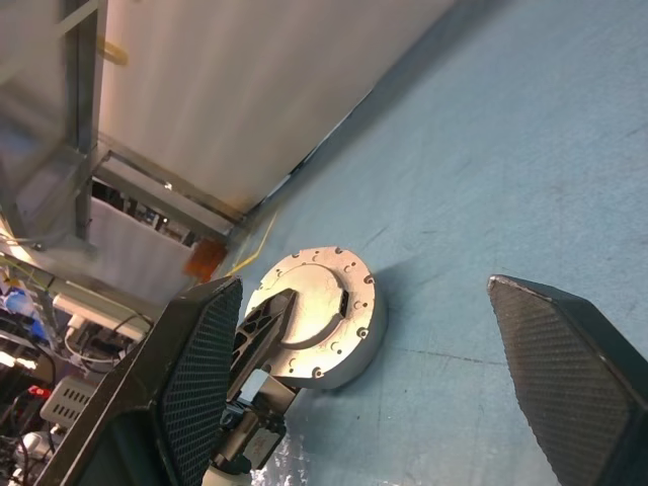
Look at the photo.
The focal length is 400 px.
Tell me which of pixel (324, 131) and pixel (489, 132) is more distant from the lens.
Pixel (324, 131)
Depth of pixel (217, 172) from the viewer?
35 in
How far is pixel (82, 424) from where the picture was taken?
2 in
